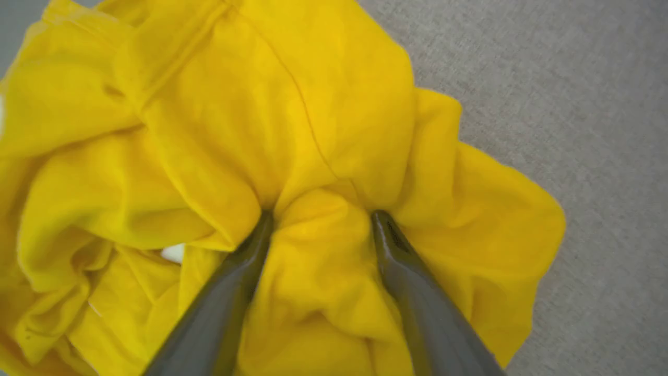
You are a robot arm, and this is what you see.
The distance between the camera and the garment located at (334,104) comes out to 3.1 in.
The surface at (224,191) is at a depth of 3.2 in.
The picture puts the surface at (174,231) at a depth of 3.4 in.
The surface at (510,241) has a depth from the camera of 3.4 in.
